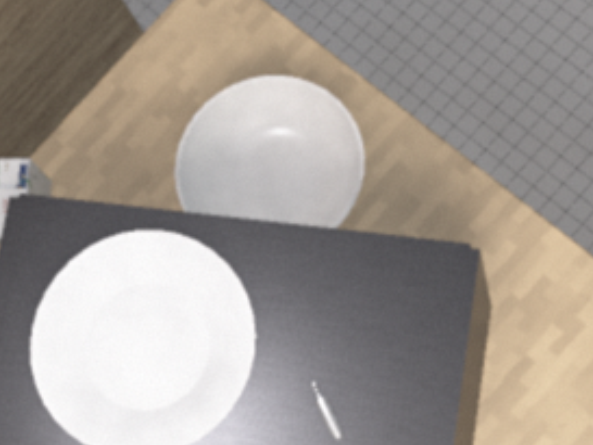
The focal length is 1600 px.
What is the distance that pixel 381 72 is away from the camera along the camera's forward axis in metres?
2.412

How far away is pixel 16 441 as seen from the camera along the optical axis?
1.192 metres

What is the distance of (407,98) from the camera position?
94.26 inches

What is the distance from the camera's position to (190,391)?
1.177 metres

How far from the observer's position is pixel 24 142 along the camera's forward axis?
2.199 metres

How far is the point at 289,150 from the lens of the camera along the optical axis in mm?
1412
